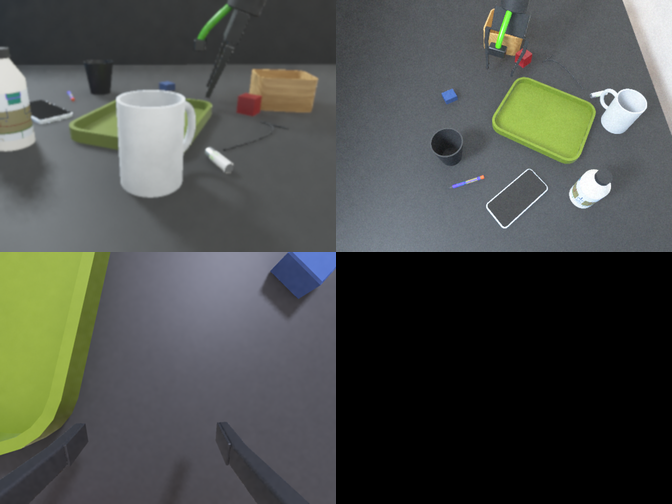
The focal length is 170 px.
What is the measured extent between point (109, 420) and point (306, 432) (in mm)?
144

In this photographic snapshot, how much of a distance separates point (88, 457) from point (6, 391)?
0.07 meters

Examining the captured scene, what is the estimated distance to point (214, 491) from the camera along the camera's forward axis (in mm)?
117

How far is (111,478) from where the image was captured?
0.11 metres

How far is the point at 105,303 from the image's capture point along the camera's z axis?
0.389ft

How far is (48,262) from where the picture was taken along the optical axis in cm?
11.4

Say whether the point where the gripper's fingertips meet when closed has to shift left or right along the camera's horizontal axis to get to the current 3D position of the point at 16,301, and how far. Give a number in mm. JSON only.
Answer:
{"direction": "left", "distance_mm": 91}

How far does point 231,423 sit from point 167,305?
0.10m

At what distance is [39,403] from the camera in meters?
0.11

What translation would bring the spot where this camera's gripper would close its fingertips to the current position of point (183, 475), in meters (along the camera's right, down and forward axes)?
(0.019, 0.039, 0.027)

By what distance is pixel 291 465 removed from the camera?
123 millimetres

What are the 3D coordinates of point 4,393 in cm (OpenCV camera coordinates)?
(-10.4, 1.0, 10.7)

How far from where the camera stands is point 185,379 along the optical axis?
0.12 m

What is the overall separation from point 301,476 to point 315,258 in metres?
0.15

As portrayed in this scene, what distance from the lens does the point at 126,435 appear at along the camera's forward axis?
0.12 metres

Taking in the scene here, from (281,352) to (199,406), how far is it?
0.246 feet

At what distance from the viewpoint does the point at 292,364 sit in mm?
127

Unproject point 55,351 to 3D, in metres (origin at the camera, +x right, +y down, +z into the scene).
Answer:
(-0.074, -0.018, 0.111)

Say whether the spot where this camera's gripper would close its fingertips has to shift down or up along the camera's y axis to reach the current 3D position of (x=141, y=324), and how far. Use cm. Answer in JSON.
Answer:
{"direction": "up", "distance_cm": 6.7}

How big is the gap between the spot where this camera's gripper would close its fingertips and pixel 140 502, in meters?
0.06

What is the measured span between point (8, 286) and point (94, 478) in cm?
14.0

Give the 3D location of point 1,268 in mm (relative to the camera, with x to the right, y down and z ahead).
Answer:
(-111, -73, 111)
